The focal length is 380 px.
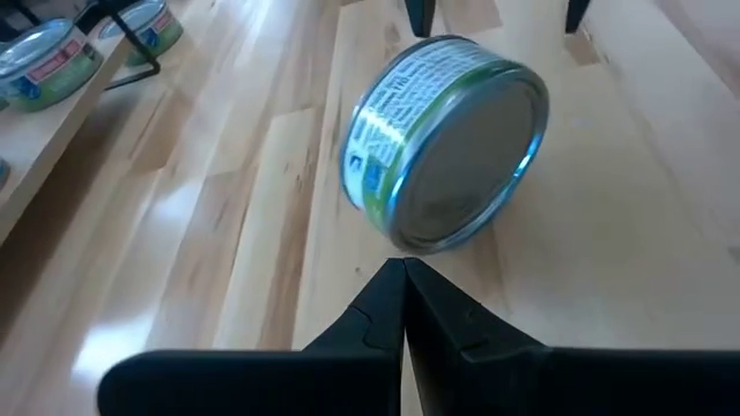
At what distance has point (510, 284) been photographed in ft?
0.526

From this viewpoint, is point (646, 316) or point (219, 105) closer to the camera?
point (646, 316)

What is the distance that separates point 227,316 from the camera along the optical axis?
194mm

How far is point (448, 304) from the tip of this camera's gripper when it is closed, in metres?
0.035

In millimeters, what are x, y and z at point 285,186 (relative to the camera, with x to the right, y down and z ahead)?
(-55, -16, 236)

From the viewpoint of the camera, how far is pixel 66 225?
283mm

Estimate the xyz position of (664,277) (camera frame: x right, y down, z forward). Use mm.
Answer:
(113, 26, 144)

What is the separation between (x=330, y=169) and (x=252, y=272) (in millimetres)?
77

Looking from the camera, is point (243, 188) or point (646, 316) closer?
point (646, 316)

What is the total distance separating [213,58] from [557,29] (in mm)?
315

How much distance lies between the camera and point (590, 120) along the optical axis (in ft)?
0.646

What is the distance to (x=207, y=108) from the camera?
1.056ft

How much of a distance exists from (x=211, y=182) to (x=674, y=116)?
27.5cm

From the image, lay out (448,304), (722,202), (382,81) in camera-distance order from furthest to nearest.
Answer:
(722,202)
(382,81)
(448,304)

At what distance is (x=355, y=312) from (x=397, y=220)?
6.6cm

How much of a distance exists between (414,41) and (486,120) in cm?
18.6

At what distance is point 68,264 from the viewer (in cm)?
25.5

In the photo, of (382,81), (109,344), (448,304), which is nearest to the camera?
(448,304)

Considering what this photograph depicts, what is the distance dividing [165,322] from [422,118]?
0.178 metres

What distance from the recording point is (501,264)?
0.547ft

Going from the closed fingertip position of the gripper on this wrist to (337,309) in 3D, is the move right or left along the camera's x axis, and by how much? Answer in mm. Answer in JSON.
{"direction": "left", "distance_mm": 27}

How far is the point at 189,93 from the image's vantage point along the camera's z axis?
0.349 metres

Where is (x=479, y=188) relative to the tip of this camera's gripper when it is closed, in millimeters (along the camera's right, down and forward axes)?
(34, -29, 46)

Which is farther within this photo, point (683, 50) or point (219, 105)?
point (219, 105)

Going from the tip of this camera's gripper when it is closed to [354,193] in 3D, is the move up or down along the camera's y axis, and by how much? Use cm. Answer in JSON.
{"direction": "up", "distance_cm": 2.6}

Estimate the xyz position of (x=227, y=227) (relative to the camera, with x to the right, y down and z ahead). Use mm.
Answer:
(-90, 9, 231)

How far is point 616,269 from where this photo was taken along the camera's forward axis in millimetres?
151
